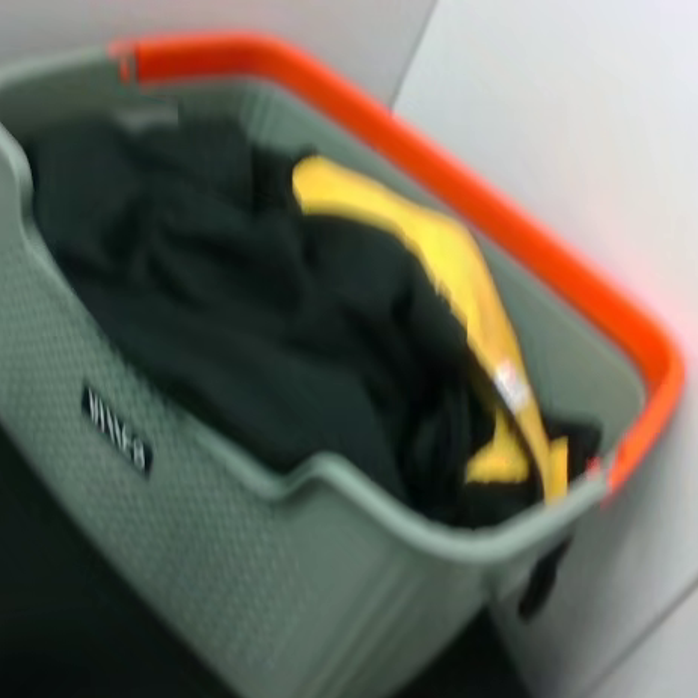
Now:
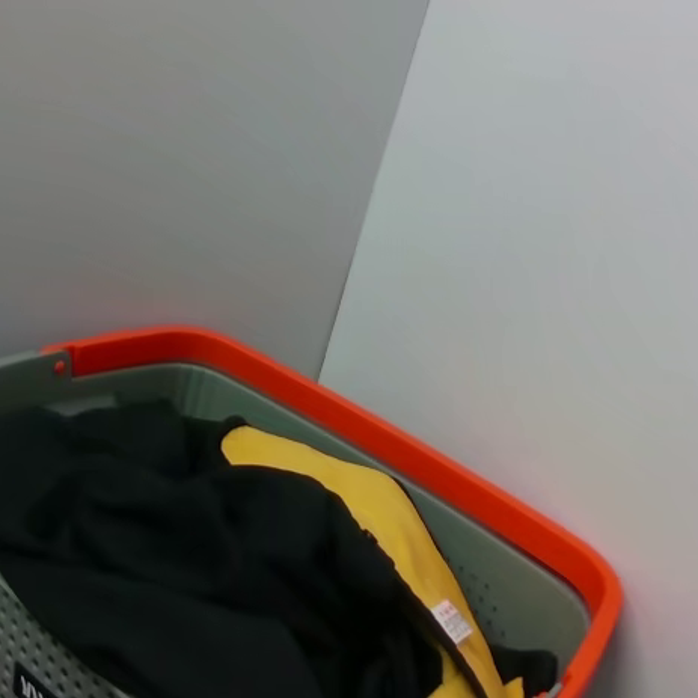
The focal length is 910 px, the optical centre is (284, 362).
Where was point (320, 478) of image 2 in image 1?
[394, 225]
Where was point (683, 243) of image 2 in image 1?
out of view
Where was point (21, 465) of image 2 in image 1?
[92, 179]
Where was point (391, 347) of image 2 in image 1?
[482, 85]
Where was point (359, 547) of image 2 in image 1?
[434, 307]
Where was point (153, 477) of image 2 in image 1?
[226, 207]
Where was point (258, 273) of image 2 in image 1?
out of view
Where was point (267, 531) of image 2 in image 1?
[346, 281]
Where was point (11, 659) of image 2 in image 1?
[78, 372]
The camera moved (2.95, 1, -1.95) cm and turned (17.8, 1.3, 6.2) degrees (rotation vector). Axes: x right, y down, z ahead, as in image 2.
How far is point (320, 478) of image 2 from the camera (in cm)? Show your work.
In image 1: (394, 225)
Lens distortion: small
Corrected for the turn = (394, 225) rotated by (-17.8, -1.3, -6.2) degrees = (373, 499)
Shift in x = 373 - 320 = 53 px
Pixels from centre = 373 - 284 = 89 px
Depth = (focal length * move right - pixels from centre * move ahead) / shift = (910 * 2.95 - 89 * (-1.95)) / 53 = (2684.5 - (-173.55)) / 53 = 2858.05 / 53 = 53.9 cm
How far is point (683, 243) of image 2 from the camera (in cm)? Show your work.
In image 1: out of view, so can't triangulate
Estimated depth ≈ 46.9 cm
